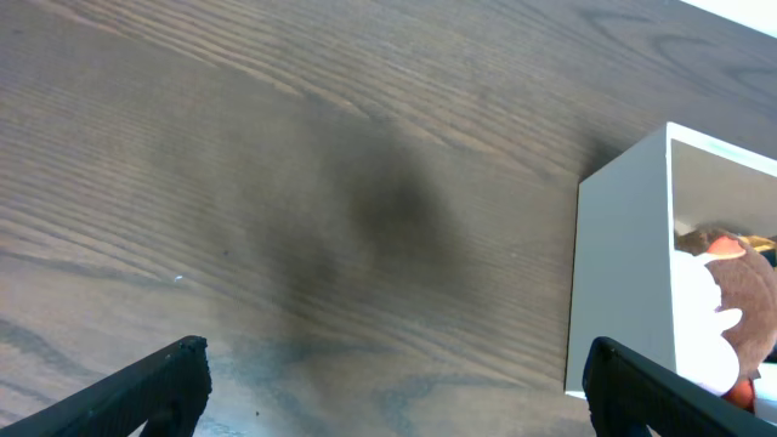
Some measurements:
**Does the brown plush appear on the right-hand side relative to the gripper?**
Yes.

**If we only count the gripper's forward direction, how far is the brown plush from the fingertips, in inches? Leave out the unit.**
5.5

